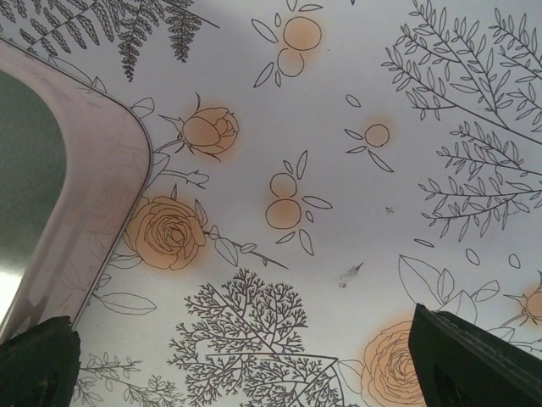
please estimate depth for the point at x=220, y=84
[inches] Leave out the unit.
4.9
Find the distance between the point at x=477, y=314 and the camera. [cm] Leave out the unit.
14.0
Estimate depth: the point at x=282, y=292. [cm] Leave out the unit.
13.4
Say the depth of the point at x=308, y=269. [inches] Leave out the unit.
5.3
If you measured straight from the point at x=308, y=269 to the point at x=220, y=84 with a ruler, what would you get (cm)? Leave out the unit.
7.2
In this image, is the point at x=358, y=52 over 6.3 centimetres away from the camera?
yes
